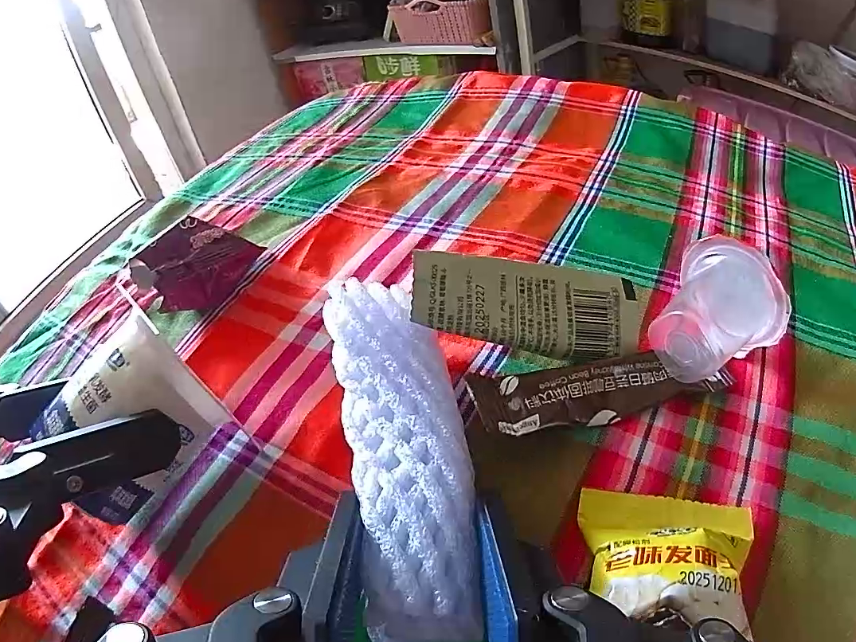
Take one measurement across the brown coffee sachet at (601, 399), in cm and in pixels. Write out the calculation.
True span ≈ 2.0 cm
Endpoints: (597, 360), (605, 424)
Apparent span = √((605 − 597)² + (424 − 360)²) = 64 px
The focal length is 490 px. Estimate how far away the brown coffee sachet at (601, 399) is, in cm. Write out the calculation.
Depth = focal length × true span ÷ apparent span = 490 × 2.0 ÷ 64 = 15.3 cm
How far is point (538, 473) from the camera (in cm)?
14.3
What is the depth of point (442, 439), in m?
0.12
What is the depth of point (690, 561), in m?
0.09
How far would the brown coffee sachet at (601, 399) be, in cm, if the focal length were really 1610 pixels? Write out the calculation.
Depth = focal length × true span ÷ apparent span = 1610 × 2.0 ÷ 64 = 50.3 cm
